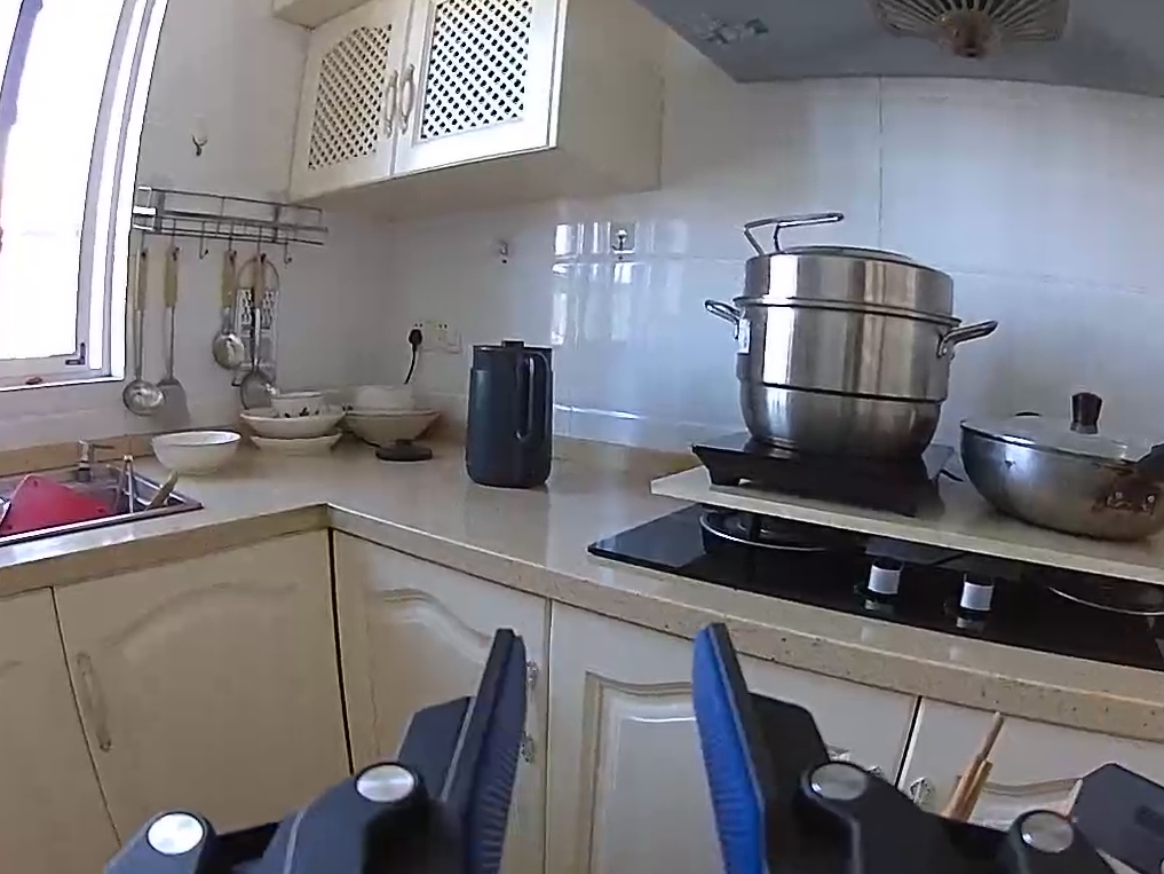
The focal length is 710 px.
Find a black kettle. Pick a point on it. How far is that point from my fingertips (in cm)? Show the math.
Where the fingertips would meet: at (602, 655), depth ≈ 13.1 cm
Black kettle: at (512, 379), depth ≈ 110.3 cm
Forward = object depth − fingertip depth = 110.3 − 13.1 = 97.2 cm
Right of the fingertips ≈ -14.5 cm
Down from the fingertips ≈ -17.9 cm
Distance = √(forward² + right² + down²) = √(97.2² + (-14.5)² + (-17.9)²) = 99.9 cm
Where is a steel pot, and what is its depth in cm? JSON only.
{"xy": [848, 337], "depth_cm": 74.9}
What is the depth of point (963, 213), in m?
0.973
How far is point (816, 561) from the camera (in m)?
0.800
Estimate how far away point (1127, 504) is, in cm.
56.5
